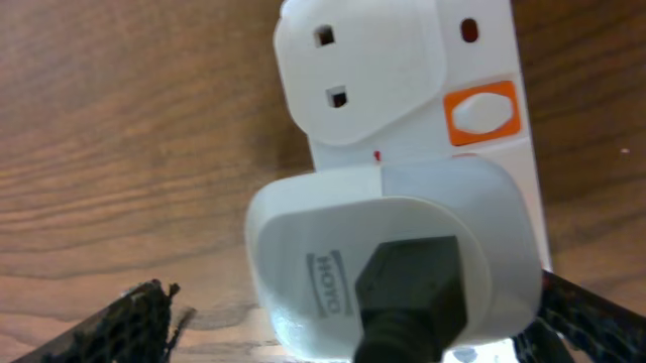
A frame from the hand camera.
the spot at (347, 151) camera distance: 4.1 inches
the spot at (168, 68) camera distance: 5.9 inches
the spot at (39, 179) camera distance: 7.1 inches
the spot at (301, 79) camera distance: 4.0 inches
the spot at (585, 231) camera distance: 4.6 inches
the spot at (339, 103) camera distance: 4.1 inches
